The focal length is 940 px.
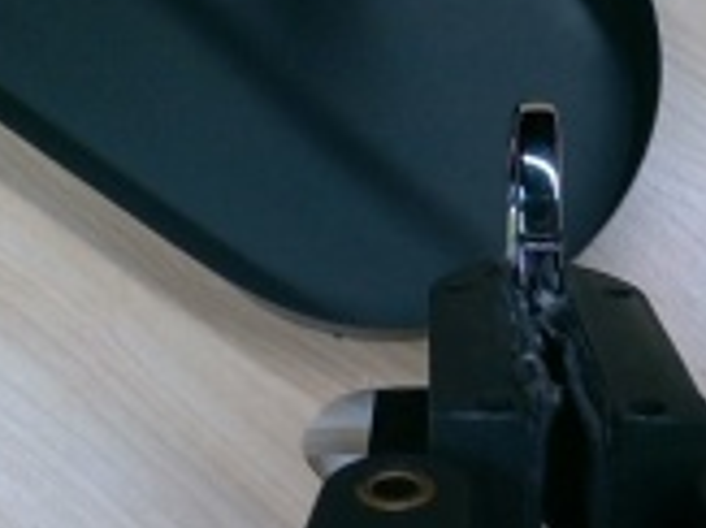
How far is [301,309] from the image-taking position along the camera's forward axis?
27.5 centimetres

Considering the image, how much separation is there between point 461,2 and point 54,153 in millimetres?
132

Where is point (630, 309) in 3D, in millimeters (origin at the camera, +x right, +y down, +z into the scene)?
(30, 5, 98)

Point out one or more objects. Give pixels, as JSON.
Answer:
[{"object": "thin metal ring", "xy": [534, 183]}]

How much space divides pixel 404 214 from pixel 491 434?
8.23 inches

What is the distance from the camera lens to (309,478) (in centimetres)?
27.4

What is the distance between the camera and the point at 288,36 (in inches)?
11.81

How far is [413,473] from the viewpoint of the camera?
0.245 feet

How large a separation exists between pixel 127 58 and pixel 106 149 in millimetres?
30

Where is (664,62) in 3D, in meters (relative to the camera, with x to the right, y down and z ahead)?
(0.099, -0.064, 0.293)

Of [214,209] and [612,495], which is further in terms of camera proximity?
[214,209]

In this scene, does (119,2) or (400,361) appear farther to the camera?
(119,2)

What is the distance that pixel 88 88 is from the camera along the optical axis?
302 millimetres

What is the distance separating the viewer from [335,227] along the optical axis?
0.942 feet

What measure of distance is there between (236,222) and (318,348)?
0.046 metres

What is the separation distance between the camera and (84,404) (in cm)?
28.4

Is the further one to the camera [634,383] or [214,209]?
[214,209]

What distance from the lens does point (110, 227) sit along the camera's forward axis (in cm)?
29.4
